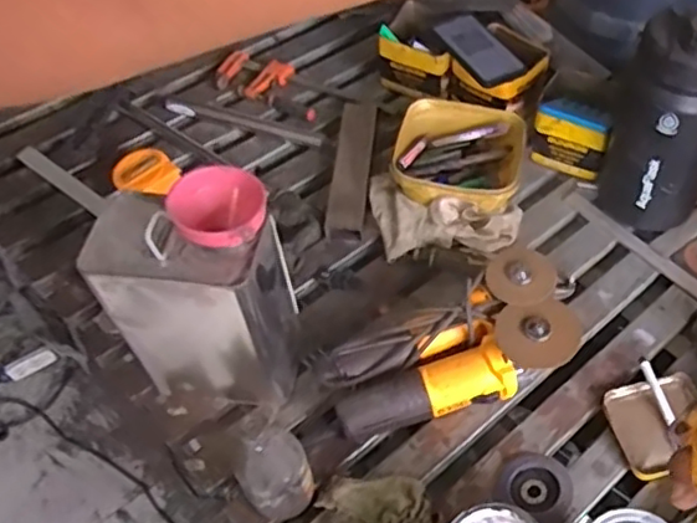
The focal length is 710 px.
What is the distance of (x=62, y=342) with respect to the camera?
1.978 metres

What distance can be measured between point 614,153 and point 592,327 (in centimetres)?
24.2

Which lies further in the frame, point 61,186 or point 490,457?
point 61,186

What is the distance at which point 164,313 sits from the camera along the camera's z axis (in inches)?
47.85

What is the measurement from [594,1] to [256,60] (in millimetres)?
556

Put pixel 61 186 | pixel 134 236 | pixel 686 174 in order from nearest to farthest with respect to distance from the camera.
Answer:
pixel 134 236
pixel 686 174
pixel 61 186

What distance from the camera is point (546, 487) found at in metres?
0.753

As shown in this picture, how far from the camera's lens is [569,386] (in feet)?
2.722

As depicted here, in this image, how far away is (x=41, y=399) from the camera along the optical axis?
6.174ft

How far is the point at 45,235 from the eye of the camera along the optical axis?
1079 mm

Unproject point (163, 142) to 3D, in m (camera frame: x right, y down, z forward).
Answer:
(-0.261, -0.171, 1.178)

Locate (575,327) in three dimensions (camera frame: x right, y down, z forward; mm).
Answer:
(259, 75, 773)

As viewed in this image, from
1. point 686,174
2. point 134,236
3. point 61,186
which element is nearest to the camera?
point 134,236

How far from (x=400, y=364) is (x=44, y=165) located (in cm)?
62.0

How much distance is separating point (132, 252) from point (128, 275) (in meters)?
0.028

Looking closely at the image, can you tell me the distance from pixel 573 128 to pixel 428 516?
1.906ft

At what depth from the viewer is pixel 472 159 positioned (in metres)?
0.998

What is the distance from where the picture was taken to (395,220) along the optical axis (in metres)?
0.981

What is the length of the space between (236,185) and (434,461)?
364 millimetres

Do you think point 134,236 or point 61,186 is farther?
point 61,186

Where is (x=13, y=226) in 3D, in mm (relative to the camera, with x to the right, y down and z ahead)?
(-435, -38, 1089)

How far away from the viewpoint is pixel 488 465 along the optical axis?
2.566ft
